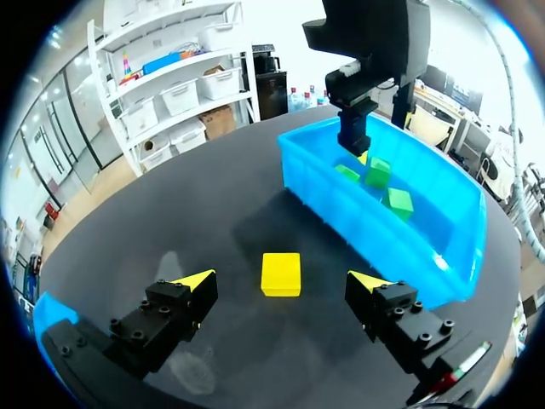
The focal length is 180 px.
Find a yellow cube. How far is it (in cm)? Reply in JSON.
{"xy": [282, 275], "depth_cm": 13.1}
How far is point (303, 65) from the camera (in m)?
1.659
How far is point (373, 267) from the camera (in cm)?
15.1
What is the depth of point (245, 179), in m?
0.250
